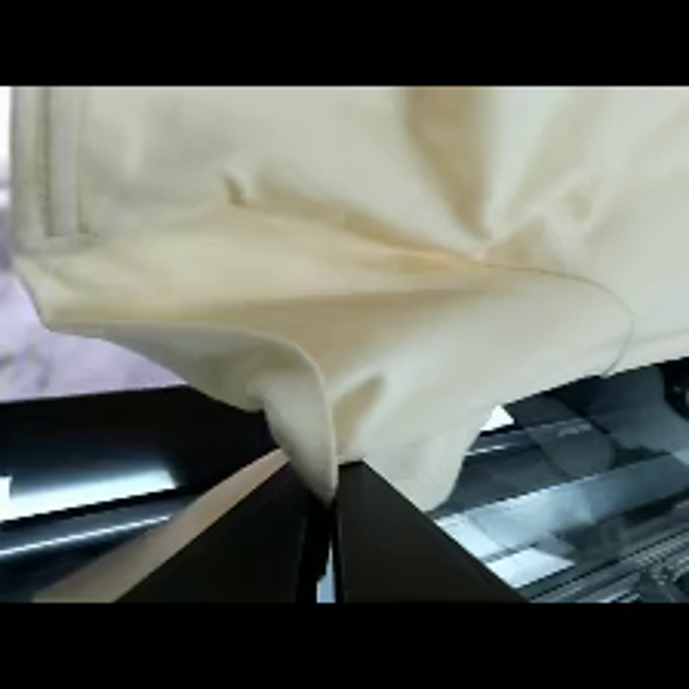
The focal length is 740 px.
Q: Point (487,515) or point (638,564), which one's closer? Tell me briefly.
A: Point (487,515), it seems.
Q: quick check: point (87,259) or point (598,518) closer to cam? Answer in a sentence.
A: Point (87,259) is the nearer one.
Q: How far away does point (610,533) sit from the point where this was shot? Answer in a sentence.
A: I'd say 44.8 cm.
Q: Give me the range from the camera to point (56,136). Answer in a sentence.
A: It's roughly 15.8 cm from the lens.
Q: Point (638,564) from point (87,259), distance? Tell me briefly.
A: Estimated: 44.4 cm.
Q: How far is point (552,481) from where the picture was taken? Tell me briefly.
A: 37.2 cm, roughly.
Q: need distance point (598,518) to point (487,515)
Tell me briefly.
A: Straight line: 11.3 cm.
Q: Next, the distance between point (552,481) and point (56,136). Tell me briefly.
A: About 29.6 cm apart.
